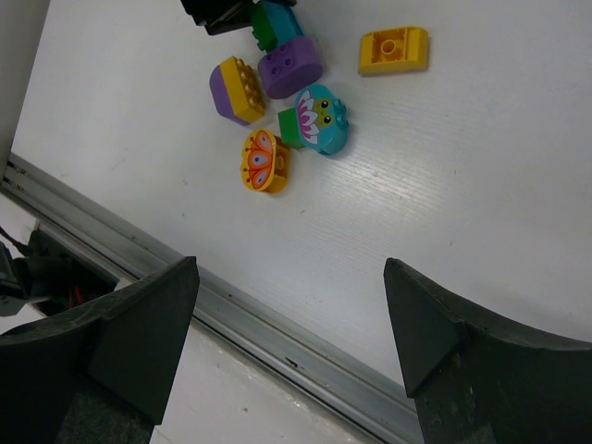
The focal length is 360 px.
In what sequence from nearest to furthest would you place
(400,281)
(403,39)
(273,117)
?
1. (400,281)
2. (403,39)
3. (273,117)

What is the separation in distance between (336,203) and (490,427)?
0.972 ft

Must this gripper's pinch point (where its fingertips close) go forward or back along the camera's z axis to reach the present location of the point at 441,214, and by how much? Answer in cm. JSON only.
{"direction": "forward", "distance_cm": 16.9}

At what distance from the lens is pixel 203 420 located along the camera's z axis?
1.364 feet

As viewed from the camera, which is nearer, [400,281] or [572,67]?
[400,281]

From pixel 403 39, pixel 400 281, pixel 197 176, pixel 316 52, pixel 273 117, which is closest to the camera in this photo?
pixel 400 281

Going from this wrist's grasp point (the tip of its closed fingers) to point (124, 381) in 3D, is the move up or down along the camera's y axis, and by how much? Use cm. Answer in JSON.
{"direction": "down", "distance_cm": 2.2}

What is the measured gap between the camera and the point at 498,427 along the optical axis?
0.220 ft

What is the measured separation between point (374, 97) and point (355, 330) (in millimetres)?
224

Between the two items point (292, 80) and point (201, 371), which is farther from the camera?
point (201, 371)

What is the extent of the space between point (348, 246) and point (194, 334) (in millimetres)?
215

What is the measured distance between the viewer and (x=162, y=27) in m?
0.471

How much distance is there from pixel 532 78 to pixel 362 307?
244 mm

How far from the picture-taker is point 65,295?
1.666 feet

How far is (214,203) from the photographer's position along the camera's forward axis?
0.424 m

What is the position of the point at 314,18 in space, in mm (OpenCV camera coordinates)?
(10, -211, 378)

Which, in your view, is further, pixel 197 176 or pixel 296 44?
pixel 197 176

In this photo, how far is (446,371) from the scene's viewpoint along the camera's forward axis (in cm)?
8.5

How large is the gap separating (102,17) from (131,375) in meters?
0.600

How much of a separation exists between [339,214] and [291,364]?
0.554 feet

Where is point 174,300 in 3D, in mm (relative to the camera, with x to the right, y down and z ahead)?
(-44, 28, 123)

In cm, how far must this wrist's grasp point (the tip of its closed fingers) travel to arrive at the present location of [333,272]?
21.5

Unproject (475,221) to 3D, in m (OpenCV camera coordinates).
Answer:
(0.146, 0.002, 0.306)

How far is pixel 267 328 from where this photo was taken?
0.394 meters

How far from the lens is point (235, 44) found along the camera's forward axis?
0.419m

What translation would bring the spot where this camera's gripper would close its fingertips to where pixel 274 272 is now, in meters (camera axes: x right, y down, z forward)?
(-0.026, 0.037, 0.238)

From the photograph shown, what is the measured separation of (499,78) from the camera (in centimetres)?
30.3
